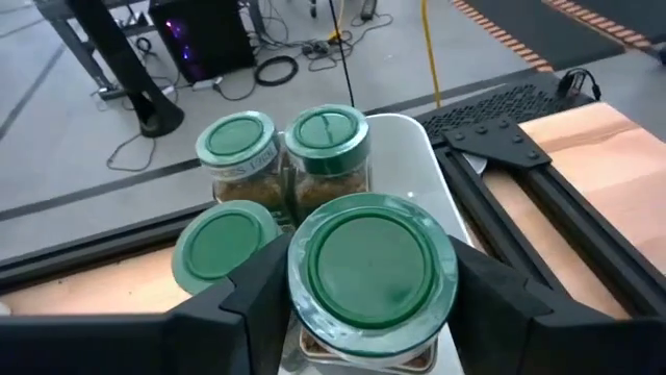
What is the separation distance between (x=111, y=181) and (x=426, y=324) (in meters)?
1.951

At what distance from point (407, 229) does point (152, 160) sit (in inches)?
74.99

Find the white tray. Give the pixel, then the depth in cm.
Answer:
(417, 156), 23.0 cm

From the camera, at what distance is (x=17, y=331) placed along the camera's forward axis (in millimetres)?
36

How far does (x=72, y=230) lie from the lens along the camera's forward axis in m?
1.487

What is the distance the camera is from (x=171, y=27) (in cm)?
191.3

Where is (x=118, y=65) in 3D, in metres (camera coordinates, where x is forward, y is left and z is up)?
(1.644, 1.066, 0.601)

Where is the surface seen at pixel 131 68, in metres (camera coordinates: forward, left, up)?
(1.682, 1.022, 0.599)

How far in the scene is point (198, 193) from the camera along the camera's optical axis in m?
1.529

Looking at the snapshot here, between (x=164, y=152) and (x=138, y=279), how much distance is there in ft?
5.536

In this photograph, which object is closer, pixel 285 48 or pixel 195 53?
pixel 195 53

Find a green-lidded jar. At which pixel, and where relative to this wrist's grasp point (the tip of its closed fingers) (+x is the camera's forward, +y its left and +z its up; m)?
[372, 273], offset (-0.024, 0.001, -0.003)

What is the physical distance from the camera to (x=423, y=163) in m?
0.227

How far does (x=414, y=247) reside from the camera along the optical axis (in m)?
0.088

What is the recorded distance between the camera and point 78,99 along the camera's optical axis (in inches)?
89.84

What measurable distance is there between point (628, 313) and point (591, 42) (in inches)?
90.41

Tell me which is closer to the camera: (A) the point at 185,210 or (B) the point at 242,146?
(B) the point at 242,146

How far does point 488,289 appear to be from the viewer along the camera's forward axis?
0.235 feet

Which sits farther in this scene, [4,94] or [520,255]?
[4,94]
